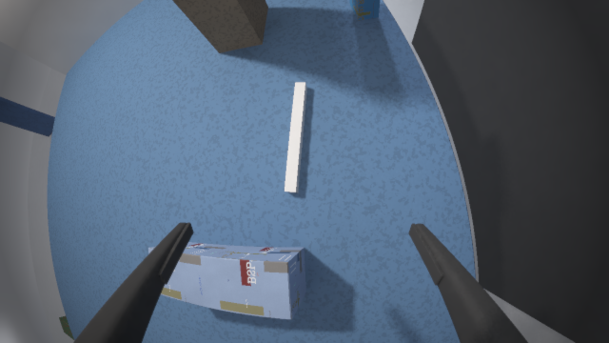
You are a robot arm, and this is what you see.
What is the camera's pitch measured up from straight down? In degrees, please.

Approximately 14°

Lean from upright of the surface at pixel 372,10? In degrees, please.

Approximately 0°

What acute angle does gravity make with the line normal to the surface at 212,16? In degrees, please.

Approximately 90°

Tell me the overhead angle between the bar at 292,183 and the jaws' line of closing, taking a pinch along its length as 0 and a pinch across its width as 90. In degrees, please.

Approximately 85°

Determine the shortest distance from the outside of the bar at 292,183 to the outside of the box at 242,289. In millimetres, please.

Approximately 55 mm

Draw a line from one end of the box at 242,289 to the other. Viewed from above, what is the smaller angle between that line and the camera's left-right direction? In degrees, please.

Approximately 3°

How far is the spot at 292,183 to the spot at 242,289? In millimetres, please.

Approximately 109 mm

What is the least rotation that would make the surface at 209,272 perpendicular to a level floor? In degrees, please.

Approximately 90°

